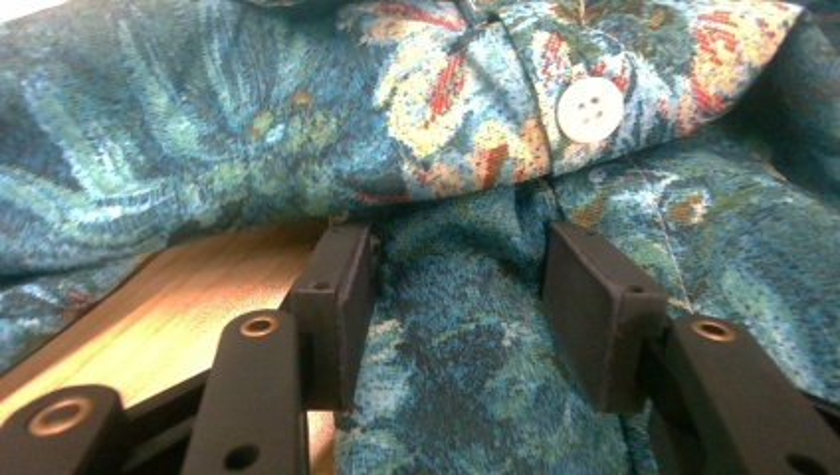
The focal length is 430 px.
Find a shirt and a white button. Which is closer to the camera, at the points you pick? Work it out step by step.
Shirt: at (296, 127), depth ≈ 11.8 cm
White button: at (591, 109), depth ≈ 9.8 cm
Depths: 9.8 < 11.8
Answer: white button
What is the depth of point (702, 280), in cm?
9.6
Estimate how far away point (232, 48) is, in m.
0.10
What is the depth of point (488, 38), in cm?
9.9
